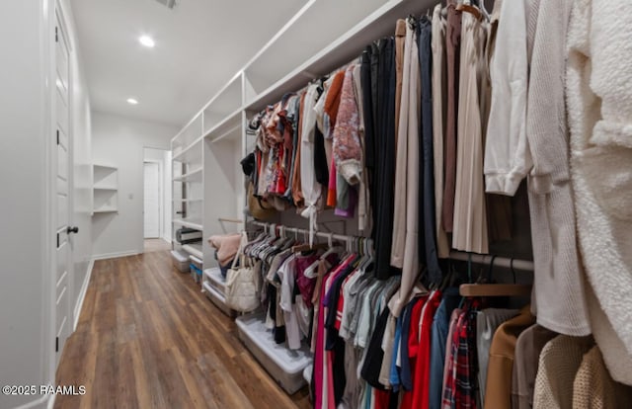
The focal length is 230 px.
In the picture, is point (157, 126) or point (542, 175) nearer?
point (542, 175)

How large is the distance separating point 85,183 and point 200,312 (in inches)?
85.4

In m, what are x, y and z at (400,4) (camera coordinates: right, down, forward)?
(0.35, -0.82, 0.93)

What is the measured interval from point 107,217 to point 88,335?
3.39 metres

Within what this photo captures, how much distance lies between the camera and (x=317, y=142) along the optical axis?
46.6 inches

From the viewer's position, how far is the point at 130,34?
231 cm

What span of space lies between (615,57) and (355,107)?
704 millimetres

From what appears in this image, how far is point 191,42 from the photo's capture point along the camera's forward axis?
7.94 ft

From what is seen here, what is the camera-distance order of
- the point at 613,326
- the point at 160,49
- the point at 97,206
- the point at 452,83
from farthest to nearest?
the point at 97,206, the point at 160,49, the point at 452,83, the point at 613,326

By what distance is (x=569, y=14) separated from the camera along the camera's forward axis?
0.53 m

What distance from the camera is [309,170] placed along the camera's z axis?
1.24 m

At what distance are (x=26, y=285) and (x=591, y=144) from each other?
218 centimetres

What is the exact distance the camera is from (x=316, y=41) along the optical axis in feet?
5.39

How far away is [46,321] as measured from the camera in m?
1.18

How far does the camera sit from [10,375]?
1.08 metres

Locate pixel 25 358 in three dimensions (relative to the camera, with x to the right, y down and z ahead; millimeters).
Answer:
(-1417, 748, 1112)

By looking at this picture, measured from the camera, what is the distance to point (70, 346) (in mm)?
1794

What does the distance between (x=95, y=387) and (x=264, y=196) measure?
1.57 metres

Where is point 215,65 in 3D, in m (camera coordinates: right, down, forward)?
(-1.25, -1.73, 2.85)

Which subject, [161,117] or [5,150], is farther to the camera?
[161,117]

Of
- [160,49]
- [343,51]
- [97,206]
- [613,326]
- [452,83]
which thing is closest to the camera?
[613,326]

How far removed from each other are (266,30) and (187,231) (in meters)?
3.16

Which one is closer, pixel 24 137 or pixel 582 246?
pixel 582 246
